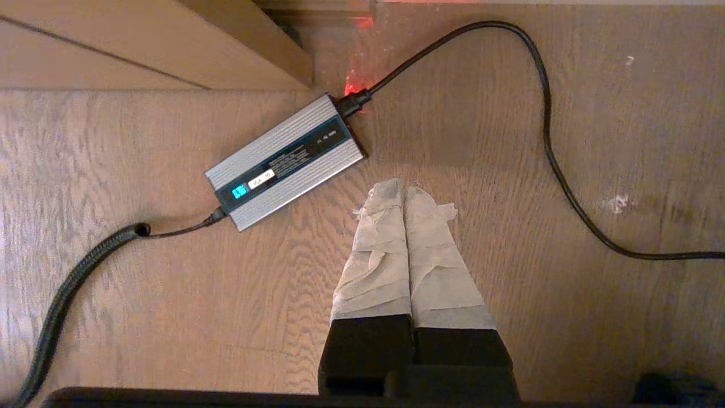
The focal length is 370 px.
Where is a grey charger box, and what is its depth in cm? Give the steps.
Pixel: (308, 148)
Edge pixels: (220, 202), (346, 125)
Size in the image = √((346 - 220)² + (202 - 125)²) = 148 px
Physical size ≈ 21.8 cm
Distance = focal length × physical size / size in the image = 370 × 21.8 / 148 = 54.5 cm
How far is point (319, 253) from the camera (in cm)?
58.8
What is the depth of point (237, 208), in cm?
54.2
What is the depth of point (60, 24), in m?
0.295
